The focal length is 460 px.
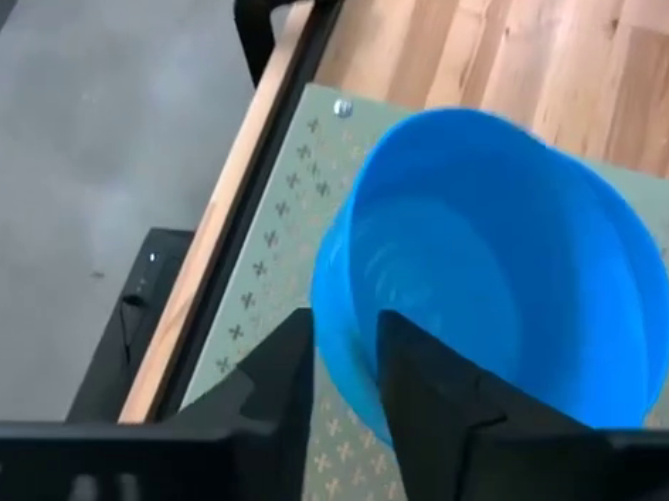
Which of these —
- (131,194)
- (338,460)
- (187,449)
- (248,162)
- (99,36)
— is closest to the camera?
(187,449)

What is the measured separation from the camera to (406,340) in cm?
8.8

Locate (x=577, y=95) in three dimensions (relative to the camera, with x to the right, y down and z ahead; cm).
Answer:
(20.1, -12.9, 39.1)

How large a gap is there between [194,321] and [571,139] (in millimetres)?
335

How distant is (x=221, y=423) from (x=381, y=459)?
167 mm

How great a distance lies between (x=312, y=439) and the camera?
205 millimetres

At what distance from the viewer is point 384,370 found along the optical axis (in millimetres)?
96

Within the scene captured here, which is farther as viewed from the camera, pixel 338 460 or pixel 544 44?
pixel 544 44

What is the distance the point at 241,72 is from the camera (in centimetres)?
135.8

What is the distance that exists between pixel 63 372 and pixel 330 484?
4.028 feet

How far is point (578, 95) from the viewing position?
391 mm

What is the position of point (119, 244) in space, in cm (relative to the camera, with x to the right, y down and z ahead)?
(-59.9, -1.8, 124.8)

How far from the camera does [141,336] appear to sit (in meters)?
0.67

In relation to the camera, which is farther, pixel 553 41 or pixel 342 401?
pixel 553 41

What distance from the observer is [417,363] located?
7.9 cm

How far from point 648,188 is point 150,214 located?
123.6cm

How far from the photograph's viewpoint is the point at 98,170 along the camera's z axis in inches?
51.30

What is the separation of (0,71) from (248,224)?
154.2 cm

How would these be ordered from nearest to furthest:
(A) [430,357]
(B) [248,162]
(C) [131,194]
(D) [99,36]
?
(A) [430,357] → (B) [248,162] → (C) [131,194] → (D) [99,36]

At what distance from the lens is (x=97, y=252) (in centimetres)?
124.4

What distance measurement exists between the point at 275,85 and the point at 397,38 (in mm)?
117

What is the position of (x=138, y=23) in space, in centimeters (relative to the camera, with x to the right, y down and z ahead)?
(-62.4, -72.3, 142.2)

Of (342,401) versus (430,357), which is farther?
(342,401)
